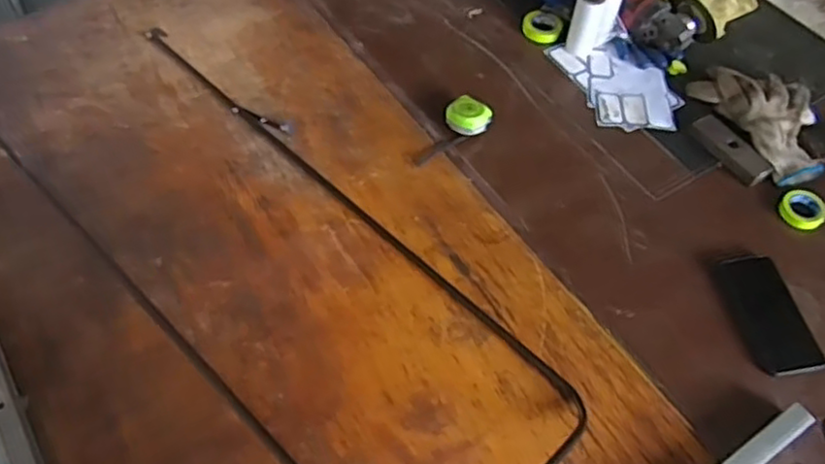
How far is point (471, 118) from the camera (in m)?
0.988
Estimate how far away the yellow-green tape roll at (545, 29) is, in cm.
114.9
